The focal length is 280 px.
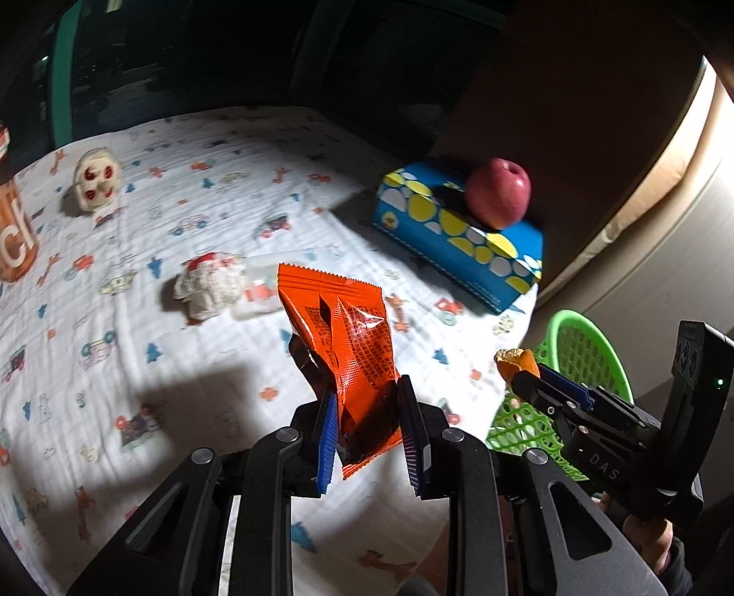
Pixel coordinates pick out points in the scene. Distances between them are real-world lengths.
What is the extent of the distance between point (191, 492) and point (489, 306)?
36.6 centimetres

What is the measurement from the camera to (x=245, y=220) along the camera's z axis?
31.0 centimetres

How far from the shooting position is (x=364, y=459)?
0.104 meters

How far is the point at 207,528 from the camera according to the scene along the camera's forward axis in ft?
0.143

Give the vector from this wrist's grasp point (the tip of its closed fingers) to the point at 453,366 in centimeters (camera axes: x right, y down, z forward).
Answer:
(8.9, 2.0, 14.5)

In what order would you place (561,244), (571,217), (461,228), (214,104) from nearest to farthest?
(461,228) < (571,217) < (561,244) < (214,104)

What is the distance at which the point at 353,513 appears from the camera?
0.171 metres

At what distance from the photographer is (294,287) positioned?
0.111 m

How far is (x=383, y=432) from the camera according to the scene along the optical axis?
111 millimetres

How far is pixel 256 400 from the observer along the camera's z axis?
203 mm

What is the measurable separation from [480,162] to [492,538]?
18.57 inches

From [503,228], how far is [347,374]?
0.282 meters

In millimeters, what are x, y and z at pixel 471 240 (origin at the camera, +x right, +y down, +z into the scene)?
(120, -81, 299)

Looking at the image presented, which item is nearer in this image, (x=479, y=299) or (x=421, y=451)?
(x=421, y=451)

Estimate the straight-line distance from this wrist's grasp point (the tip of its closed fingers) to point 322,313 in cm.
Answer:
4.1

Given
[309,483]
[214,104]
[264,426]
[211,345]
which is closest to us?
[309,483]

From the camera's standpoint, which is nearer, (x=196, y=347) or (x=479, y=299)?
(x=196, y=347)

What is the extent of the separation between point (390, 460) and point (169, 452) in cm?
17.5

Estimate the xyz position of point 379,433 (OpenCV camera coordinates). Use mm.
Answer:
(5, 50, 109)

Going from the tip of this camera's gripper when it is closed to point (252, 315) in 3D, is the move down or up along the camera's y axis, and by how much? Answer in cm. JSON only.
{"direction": "up", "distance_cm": 3.1}

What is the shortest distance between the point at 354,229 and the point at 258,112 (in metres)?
0.443

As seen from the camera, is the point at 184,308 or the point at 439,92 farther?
the point at 439,92

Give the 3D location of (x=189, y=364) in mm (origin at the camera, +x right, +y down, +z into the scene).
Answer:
(-146, 44, 198)

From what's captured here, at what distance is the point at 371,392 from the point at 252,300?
181 millimetres

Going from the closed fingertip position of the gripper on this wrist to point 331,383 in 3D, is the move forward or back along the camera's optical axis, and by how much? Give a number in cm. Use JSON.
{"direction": "back", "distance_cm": 2.6}

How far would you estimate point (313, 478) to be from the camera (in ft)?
0.210

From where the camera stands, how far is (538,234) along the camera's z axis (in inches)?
13.87
